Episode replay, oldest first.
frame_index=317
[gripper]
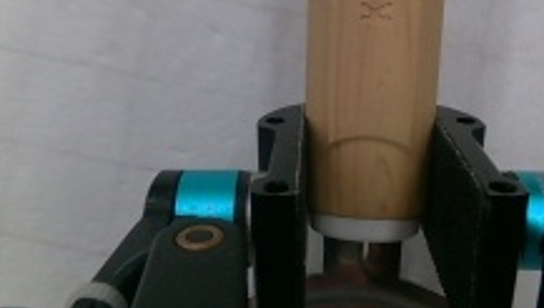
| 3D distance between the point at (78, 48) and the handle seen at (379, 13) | 7 centimeters. |
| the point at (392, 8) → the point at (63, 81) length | 8 centimeters. |
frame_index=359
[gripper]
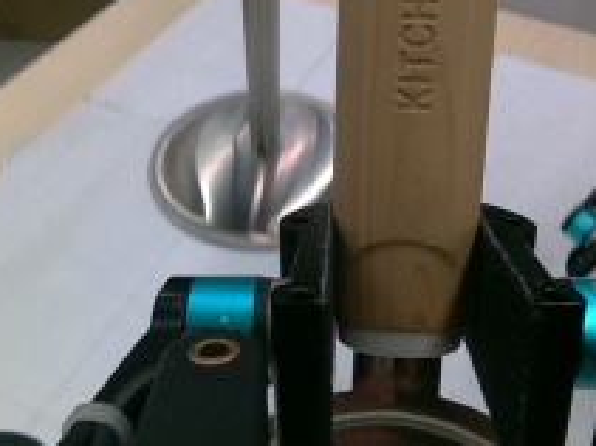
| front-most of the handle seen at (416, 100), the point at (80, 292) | The handle seen at (416, 100). |
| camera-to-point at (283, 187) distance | 38 centimeters. |
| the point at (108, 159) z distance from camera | 41 centimeters. |
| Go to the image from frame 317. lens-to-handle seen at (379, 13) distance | 7 centimeters. |
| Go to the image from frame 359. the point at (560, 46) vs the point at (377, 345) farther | The point at (560, 46). |
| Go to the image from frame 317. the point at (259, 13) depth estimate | 12 centimeters. |
